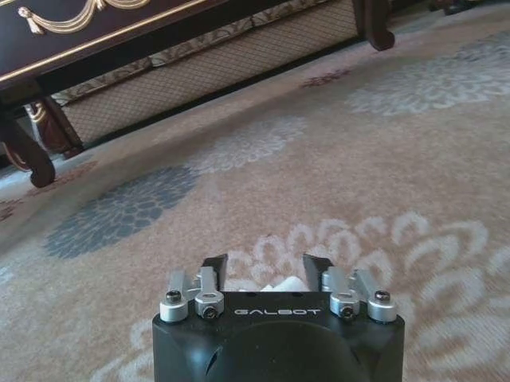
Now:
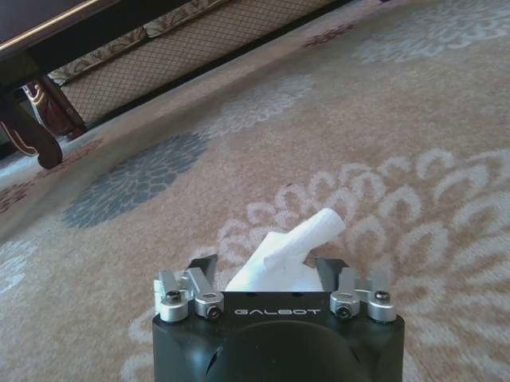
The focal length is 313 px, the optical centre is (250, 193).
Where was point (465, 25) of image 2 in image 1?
[450, 86]
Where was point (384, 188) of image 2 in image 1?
[359, 250]
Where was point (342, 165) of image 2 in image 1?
[322, 219]
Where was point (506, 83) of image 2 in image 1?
[482, 150]
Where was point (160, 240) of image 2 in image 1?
[136, 282]
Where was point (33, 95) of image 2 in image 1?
[34, 113]
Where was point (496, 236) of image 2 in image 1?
[460, 317]
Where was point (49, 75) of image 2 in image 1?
[51, 95]
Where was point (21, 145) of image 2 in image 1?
[16, 159]
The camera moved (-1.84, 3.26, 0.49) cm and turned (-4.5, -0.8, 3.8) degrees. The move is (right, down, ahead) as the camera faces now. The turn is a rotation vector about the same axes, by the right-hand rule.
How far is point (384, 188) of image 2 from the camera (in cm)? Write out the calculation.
Match in image 1: (359, 250)
Lens distortion: small
Corrected for the turn = (359, 250) rotated by (4.5, 0.8, -3.8) degrees = (365, 218)
Shift in y = 218 - 188 = 30 px
Pixels from centre = 218 - 193 = 25 px
Depth = (focal length · move down - pixels from centre · move ahead) / shift = (313 · 3.26 - 25 · 0.49) / 30 = (1020.38 - 12.25) / 30 = 1008.13 / 30 = 33.6 cm
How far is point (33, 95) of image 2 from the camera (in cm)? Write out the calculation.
Match in image 1: (34, 113)
Lens distortion: small
Corrected for the turn = (34, 113) rotated by (4.5, 0.8, -3.8) degrees = (30, 102)
Shift in y = 102 - 95 = 7 px, too small to triangulate
Depth by eye ≈ 156.4 cm
